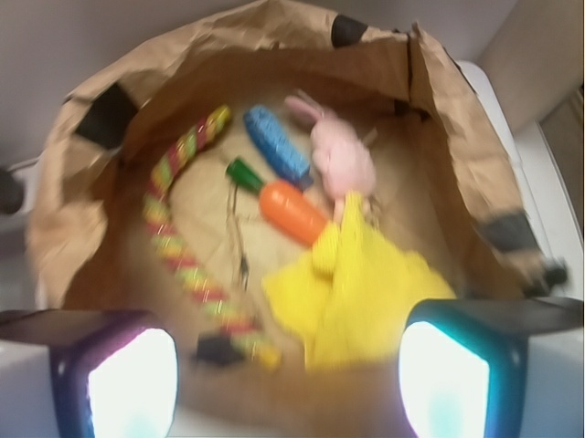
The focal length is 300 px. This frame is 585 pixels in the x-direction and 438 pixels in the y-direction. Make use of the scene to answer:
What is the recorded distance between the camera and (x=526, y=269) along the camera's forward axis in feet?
0.388

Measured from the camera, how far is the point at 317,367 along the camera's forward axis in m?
0.194

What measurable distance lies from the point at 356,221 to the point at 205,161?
132 millimetres

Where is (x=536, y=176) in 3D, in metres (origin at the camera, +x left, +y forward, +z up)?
(-0.217, 0.236, 0.039)

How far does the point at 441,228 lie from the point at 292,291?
125 millimetres

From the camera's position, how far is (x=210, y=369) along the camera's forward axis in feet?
0.683

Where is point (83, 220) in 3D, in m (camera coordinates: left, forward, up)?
(0.097, 0.146, 0.002)

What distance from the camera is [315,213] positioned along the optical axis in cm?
22.2

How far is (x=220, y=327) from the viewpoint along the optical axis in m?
0.211

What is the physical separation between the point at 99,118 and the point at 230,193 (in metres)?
0.108

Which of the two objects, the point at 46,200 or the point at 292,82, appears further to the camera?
the point at 292,82

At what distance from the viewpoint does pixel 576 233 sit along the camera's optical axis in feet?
0.737

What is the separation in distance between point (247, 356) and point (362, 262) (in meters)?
0.102

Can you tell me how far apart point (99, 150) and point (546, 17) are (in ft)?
1.003

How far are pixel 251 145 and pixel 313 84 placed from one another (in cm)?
6.8

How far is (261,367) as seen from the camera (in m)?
0.207

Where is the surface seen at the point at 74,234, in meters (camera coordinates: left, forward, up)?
(0.098, 0.141, -0.005)

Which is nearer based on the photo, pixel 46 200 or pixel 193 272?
pixel 46 200

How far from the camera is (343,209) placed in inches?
8.31

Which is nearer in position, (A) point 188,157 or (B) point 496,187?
(B) point 496,187

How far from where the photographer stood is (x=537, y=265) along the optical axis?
0.118 m
